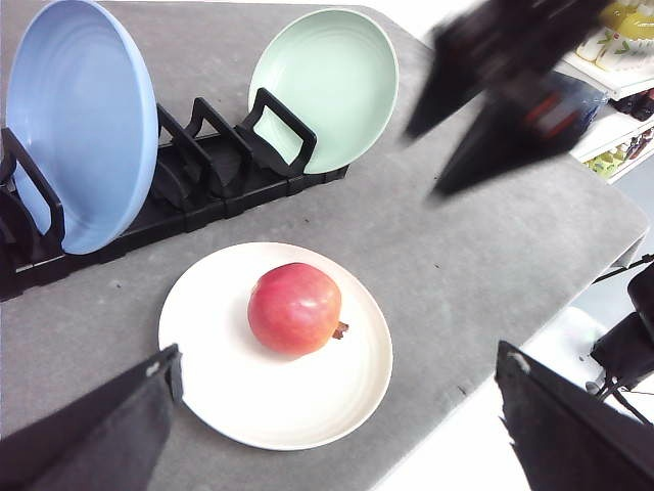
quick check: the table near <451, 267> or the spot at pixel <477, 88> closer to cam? spot at pixel <477, 88>
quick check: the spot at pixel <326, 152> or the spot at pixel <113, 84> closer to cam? spot at pixel <113, 84>
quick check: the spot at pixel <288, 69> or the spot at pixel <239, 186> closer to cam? spot at pixel <239, 186>
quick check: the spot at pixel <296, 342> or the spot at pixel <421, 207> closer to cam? spot at pixel <296, 342>
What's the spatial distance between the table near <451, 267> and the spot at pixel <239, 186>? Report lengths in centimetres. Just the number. 27.4
